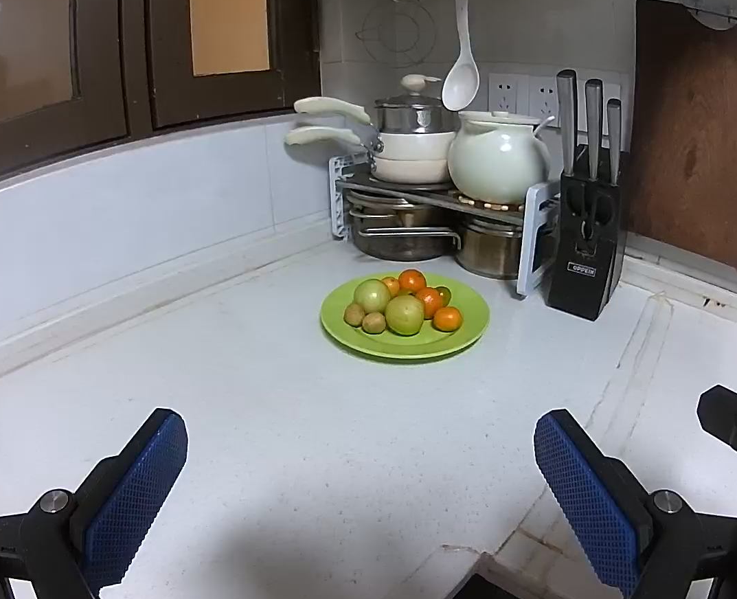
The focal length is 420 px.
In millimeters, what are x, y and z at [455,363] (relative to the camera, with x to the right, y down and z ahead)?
(100, 74, 480)

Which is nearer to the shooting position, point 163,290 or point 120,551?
point 120,551

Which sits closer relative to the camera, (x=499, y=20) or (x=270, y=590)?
(x=270, y=590)

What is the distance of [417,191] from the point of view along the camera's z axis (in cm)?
67.1

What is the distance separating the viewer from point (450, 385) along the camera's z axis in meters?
0.445

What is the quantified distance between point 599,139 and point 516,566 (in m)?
0.455

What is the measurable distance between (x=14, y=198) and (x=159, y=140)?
0.242 m

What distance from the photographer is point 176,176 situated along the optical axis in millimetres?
582

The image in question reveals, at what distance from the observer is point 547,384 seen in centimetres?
43.7

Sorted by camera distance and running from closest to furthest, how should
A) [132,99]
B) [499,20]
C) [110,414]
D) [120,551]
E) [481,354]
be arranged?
[120,551] → [110,414] → [481,354] → [132,99] → [499,20]

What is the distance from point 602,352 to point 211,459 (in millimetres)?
471

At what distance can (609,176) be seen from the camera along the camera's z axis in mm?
451

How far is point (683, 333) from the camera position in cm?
50.1

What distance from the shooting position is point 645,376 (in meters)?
0.431

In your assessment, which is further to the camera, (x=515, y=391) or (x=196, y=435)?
(x=515, y=391)

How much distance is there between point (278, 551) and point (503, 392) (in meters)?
0.278

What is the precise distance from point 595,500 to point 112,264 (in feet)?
2.130

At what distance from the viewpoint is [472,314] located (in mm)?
549

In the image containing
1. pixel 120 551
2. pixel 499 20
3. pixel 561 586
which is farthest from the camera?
pixel 499 20

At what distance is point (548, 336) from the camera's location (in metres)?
0.520

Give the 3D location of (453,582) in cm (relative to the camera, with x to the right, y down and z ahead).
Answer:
(6.1, 20.0, 24.7)

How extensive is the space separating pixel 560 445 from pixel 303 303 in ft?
1.776

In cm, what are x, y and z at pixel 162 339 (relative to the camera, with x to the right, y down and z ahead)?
(-28.3, 5.6, 53.1)
